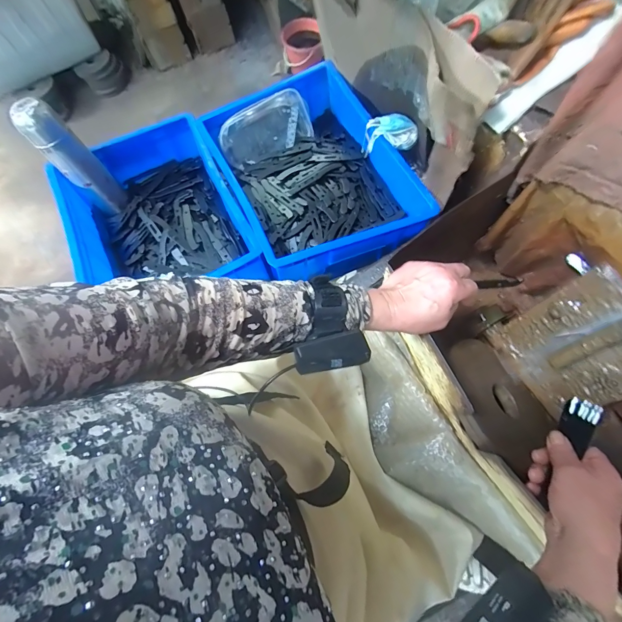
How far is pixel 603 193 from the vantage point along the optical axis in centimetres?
37.6

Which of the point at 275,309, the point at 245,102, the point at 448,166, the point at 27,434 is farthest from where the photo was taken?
the point at 245,102

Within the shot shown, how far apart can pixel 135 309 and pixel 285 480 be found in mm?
188

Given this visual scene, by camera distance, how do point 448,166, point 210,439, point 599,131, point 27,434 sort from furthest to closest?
point 448,166
point 599,131
point 210,439
point 27,434

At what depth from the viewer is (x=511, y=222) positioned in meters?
0.516

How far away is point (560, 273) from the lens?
518 millimetres

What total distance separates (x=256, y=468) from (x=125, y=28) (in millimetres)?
2698

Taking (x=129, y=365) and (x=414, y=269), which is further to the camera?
(x=414, y=269)

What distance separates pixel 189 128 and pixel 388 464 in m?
0.760

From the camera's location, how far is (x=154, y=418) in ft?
0.638

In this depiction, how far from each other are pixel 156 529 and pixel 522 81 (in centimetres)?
63.0

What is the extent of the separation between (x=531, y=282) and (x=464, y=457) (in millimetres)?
316

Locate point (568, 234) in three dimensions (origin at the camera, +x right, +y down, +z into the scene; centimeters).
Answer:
(33.8, -10.0, 45.2)

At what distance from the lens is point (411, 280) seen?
1.299ft

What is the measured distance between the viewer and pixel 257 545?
0.593 feet

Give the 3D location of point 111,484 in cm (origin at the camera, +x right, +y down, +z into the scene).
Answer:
(-9.3, 8.1, 16.1)

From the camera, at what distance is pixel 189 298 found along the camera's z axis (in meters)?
0.278

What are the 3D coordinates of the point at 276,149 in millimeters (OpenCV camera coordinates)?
(-74, -343, 731)

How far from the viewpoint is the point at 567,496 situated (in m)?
0.304

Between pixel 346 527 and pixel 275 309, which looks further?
pixel 346 527

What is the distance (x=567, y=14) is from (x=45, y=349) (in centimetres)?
66.6

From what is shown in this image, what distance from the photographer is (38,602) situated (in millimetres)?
125

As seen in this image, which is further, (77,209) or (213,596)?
(77,209)
